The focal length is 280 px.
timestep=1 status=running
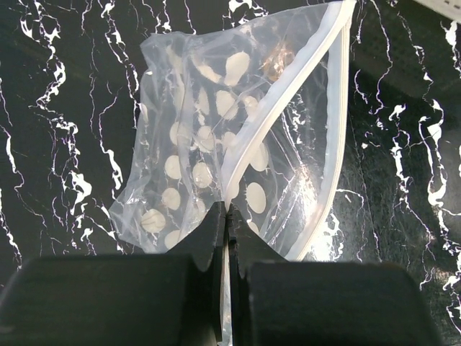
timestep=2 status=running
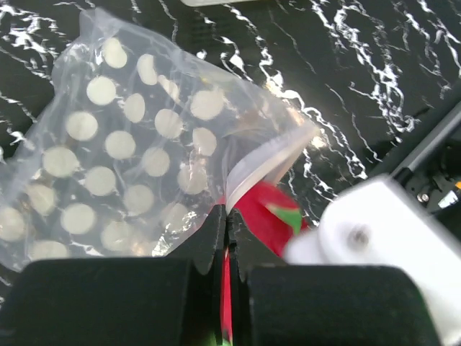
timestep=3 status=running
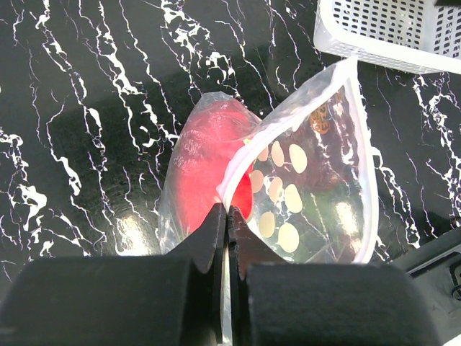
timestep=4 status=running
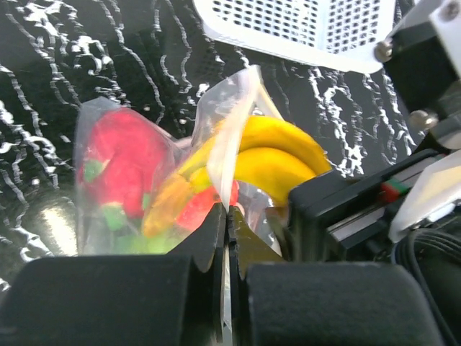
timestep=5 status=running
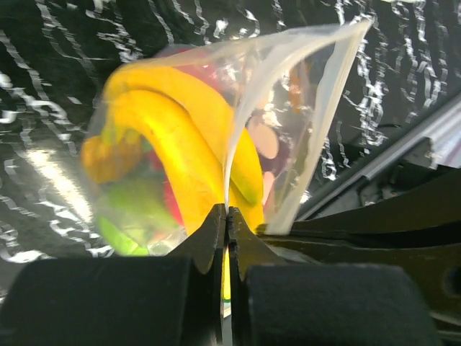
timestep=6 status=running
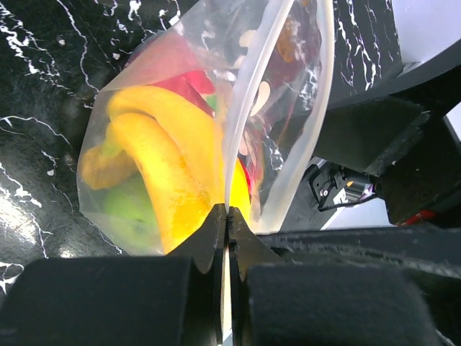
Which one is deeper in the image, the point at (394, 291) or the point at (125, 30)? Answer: The point at (125, 30).
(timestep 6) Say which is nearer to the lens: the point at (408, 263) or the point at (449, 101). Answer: The point at (408, 263).
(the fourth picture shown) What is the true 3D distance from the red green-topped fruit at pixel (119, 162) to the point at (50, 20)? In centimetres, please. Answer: Around 20 cm.
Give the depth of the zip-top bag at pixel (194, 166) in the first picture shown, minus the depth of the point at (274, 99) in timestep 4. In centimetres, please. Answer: -10 cm.
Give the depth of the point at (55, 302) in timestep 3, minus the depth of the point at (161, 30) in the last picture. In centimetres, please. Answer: -28 cm.
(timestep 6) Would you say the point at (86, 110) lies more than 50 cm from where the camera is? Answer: Nope.
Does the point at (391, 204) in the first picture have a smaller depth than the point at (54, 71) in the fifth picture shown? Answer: Nope.
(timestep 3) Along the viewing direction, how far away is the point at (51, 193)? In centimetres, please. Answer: Around 36 cm.
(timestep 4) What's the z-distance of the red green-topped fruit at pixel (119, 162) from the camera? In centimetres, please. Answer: Around 27 cm.
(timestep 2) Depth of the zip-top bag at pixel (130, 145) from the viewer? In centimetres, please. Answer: Around 35 cm.
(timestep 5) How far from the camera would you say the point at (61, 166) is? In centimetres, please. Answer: Around 30 cm.
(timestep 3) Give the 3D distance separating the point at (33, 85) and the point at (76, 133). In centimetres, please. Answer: Around 8 cm.
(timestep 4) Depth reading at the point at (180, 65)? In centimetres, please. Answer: Around 37 cm.
